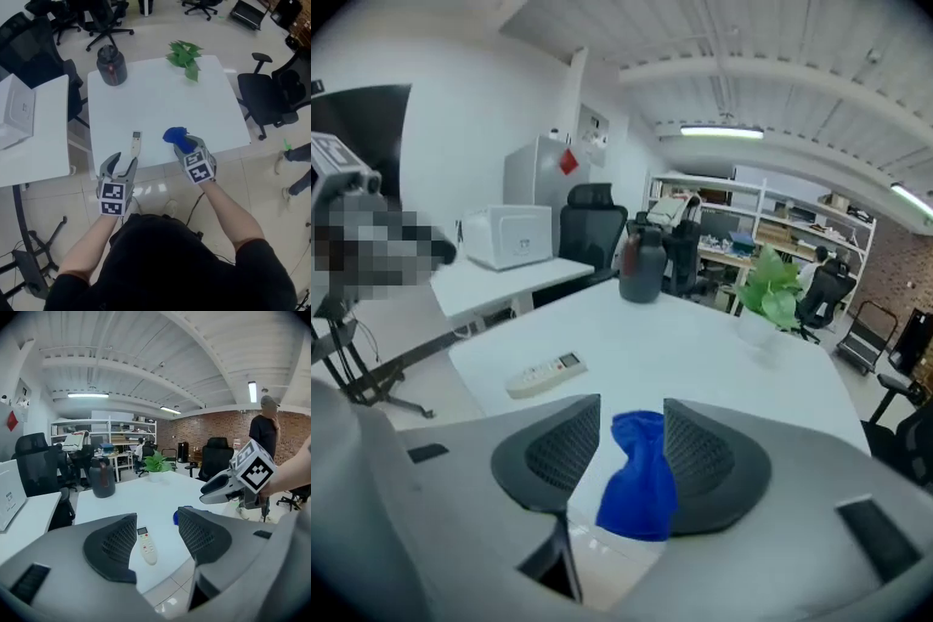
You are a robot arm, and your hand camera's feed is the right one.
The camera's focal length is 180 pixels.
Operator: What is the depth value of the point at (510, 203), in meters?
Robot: I'd estimate 1.222m.
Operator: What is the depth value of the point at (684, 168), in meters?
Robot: I'd estimate 3.543m.
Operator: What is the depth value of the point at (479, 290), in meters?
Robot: I'd estimate 0.516m.
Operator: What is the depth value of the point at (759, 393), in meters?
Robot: I'd estimate 0.264m.
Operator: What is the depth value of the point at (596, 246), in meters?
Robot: I'd estimate 1.174m.
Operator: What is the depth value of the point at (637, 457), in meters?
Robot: I'd estimate 0.176m.
